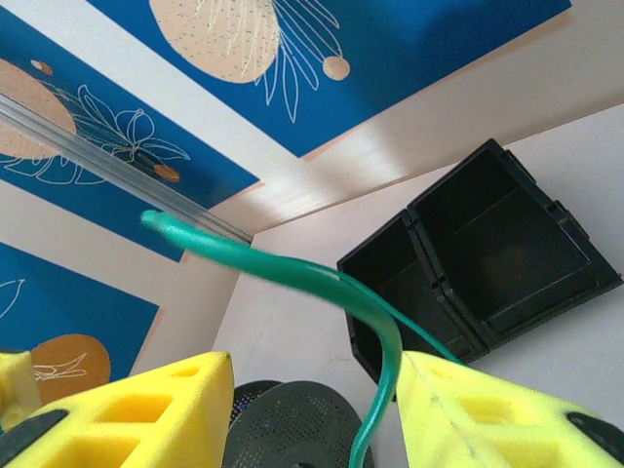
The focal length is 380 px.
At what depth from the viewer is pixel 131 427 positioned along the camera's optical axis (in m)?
0.060

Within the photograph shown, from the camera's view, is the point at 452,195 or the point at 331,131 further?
the point at 331,131

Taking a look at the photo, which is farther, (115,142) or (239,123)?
(115,142)

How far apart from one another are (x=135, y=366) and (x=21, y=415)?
0.740 meters

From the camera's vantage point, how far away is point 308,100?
1.763 ft

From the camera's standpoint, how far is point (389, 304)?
512 millimetres

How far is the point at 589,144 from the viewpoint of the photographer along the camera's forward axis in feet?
1.328

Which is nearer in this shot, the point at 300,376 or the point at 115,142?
the point at 300,376

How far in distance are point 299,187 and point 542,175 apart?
423mm

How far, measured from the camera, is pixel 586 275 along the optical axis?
1.020ft

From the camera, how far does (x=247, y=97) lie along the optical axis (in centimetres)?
56.2

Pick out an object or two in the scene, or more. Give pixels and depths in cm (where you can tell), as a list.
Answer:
- perforated disc (292,429): 35.7 cm
- two-compartment black tray (497,244): 43.1 cm
- cable (292,265)

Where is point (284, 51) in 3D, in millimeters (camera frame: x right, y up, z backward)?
(-32, 227, -473)

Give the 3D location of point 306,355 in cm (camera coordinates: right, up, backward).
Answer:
(-0.5, -18.9, -59.6)

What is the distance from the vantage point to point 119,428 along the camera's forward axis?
0.060 meters

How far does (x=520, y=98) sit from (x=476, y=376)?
0.459 metres

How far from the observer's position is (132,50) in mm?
540

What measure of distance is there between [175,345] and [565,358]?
771 millimetres
